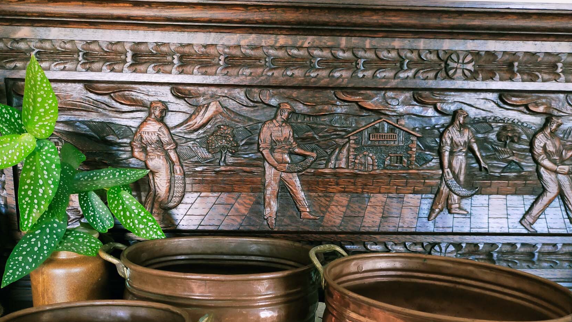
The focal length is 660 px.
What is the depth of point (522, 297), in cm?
83.8
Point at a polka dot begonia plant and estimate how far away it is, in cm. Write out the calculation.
Pixel: (57, 181)
Edge pixels: (5, 104), (96, 252)
Apparent span = √((96 - 5)² + (252 - 104)²) = 174 px
Physical span ≈ 23.2 cm
Depth = focal length · physical span / apparent span = 660 · 23.2 / 174 = 88.0 cm
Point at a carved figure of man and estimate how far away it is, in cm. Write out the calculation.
Pixel: (278, 164)
Edge pixels: (274, 227), (278, 106)
Apparent span = √((278 - 274)² + (227 - 106)²) = 121 px
Physical span ≈ 19.4 cm
Depth = focal length · physical span / apparent span = 660 · 19.4 / 121 = 105.8 cm
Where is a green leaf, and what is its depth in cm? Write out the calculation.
Pixel: (38, 182)
Edge pixels: (25, 230), (49, 140)
Apparent span = √((49 - 25)² + (230 - 140)²) = 93 px
Physical span ≈ 12.1 cm
Depth = focal length · physical span / apparent span = 660 · 12.1 / 93 = 85.9 cm
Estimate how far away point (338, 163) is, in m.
1.07
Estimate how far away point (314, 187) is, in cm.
107.9
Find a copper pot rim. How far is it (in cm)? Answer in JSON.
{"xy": [450, 317], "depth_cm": 68.0}
